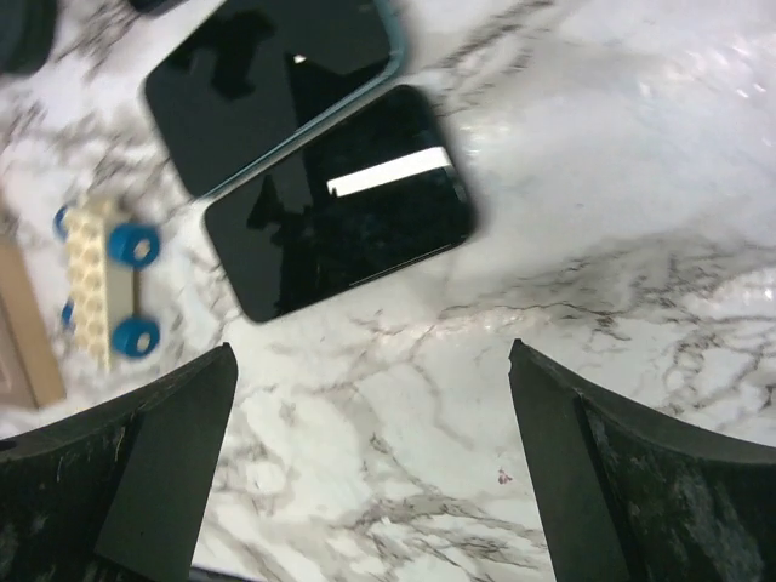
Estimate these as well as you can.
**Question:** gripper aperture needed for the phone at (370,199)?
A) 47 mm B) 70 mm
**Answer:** B)

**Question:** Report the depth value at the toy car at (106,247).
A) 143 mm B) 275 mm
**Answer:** B)

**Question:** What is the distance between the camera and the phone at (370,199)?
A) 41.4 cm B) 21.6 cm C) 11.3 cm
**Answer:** B)

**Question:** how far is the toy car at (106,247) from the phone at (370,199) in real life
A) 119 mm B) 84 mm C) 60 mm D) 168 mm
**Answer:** D)

